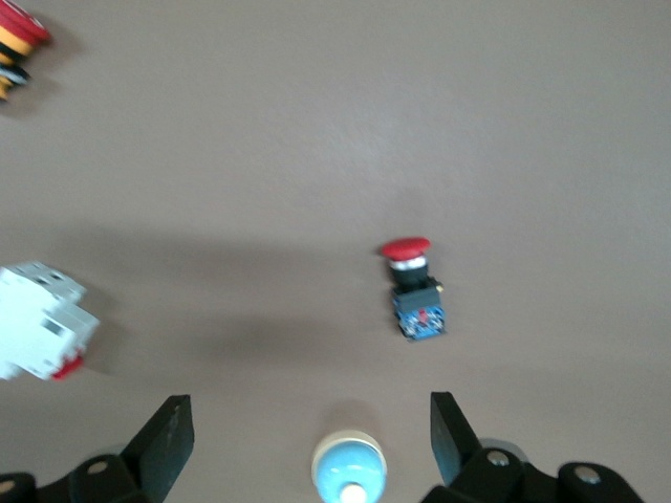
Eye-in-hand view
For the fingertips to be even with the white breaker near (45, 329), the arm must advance 5.2 inches.
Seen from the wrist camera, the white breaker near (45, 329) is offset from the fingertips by 7.9 inches left.
